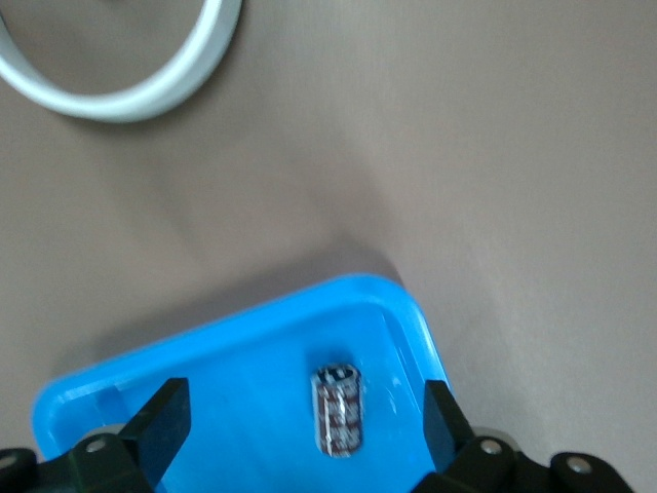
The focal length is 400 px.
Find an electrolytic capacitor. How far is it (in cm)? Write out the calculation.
Location: (336, 382)
Opposite edges: (335, 364), (340, 456)
Apparent span = sqrt((340 - 335)^2 + (456 - 364)^2) = 92 px
True span: about 5.3 cm
Distance from the camera = focal length * true span / apparent span = 400 * 5.3 / 92 = 23.0 cm
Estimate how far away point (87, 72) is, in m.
0.243
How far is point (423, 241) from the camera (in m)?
0.238
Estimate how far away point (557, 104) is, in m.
0.216
